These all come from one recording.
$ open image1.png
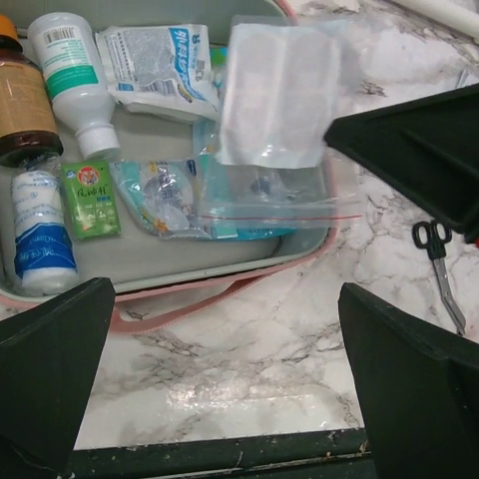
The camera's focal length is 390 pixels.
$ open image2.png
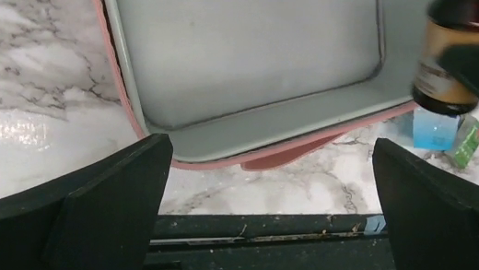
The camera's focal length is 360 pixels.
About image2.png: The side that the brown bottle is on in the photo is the right.
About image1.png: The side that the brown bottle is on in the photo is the left.
